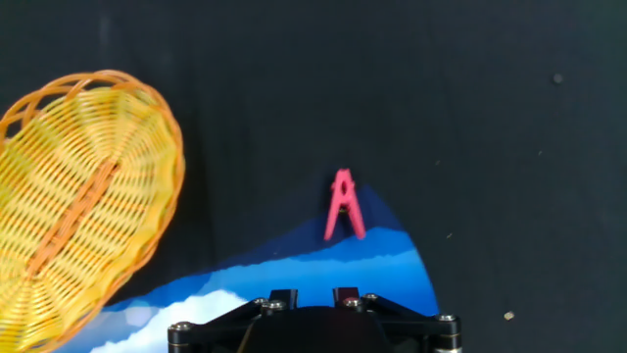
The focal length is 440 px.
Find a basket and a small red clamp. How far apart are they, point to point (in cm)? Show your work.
Basket: pixel (92, 163), depth ≈ 34.4 cm
Small red clamp: pixel (345, 204), depth ≈ 35.5 cm
Gap across the image ≈ 19.9 cm
Depth gap = 35.5 − 34.4 = 1.1 cm
Distance = √(gap across the image² + depth gap²) = √(19.9² + 1.1²) = 19.9 cm
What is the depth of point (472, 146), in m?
0.380
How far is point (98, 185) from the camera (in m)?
0.341
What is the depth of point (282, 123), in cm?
37.4
